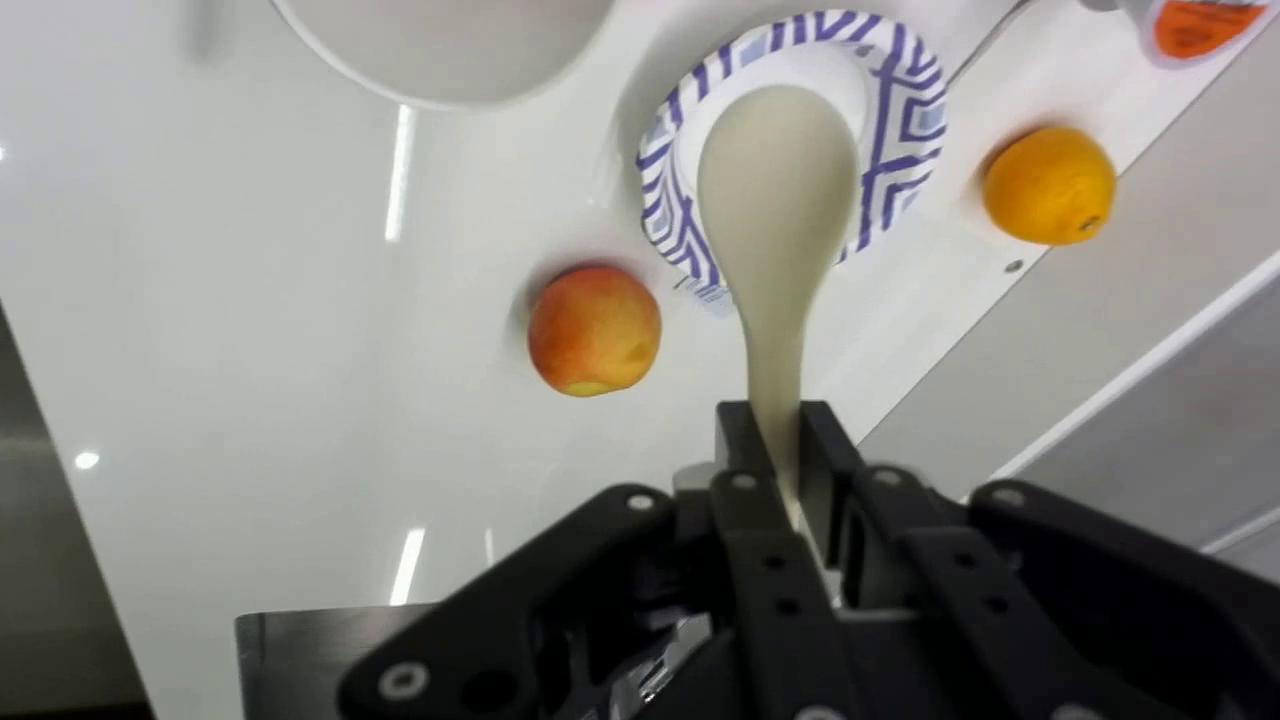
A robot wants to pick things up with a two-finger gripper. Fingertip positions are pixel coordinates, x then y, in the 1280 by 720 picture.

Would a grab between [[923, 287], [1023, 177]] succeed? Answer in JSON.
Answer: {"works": false, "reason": "finger_hits_object"}

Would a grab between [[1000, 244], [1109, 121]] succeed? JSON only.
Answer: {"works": true}

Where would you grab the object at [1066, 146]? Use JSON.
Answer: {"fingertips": [[980, 235], [1119, 134]]}

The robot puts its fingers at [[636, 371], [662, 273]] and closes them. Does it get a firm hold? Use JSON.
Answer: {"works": false, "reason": "slips"}

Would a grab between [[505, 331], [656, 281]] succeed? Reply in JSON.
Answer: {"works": false, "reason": "slips"}

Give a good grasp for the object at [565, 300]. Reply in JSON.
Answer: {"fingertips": [[515, 346], [669, 315]]}

